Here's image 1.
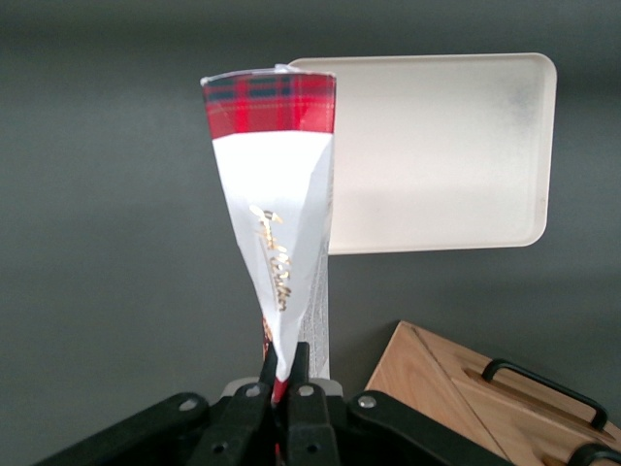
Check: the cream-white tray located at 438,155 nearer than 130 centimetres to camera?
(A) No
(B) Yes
B
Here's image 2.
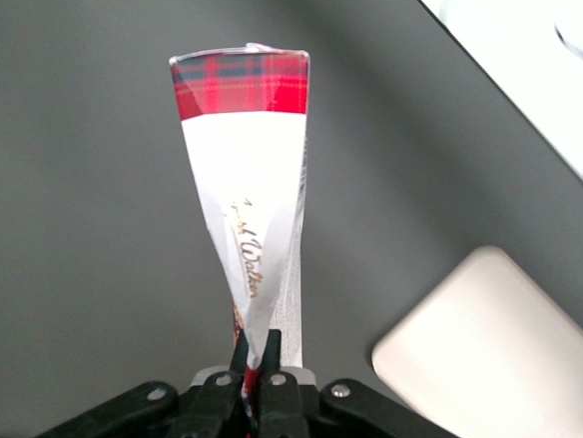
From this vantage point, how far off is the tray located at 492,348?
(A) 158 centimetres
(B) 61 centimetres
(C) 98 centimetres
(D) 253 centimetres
B
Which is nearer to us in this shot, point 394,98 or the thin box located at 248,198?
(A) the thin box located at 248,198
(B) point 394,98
A
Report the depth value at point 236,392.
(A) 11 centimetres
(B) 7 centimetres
A
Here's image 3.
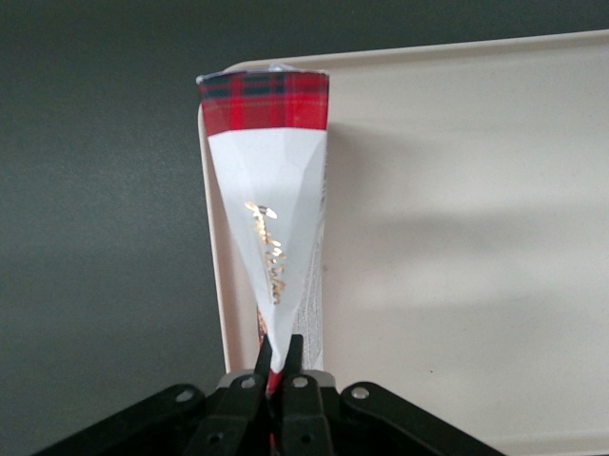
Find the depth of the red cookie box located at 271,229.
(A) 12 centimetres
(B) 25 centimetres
A
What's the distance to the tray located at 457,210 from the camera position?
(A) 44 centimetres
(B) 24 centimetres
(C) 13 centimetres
B
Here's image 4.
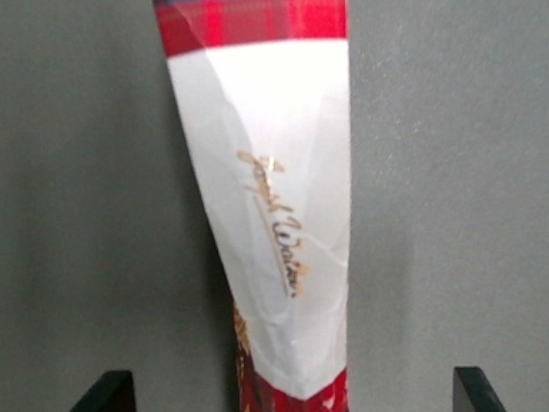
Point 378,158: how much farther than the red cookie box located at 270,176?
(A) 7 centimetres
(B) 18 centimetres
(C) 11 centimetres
C
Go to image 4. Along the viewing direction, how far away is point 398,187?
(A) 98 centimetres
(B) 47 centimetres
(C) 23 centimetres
C
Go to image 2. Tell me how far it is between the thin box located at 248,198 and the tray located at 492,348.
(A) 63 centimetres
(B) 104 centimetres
A
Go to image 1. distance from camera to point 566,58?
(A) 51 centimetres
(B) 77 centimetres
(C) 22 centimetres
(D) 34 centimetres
A
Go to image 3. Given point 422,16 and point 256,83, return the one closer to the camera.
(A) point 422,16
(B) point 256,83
B
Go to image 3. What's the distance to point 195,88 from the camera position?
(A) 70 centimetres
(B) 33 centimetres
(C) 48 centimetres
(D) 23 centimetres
D
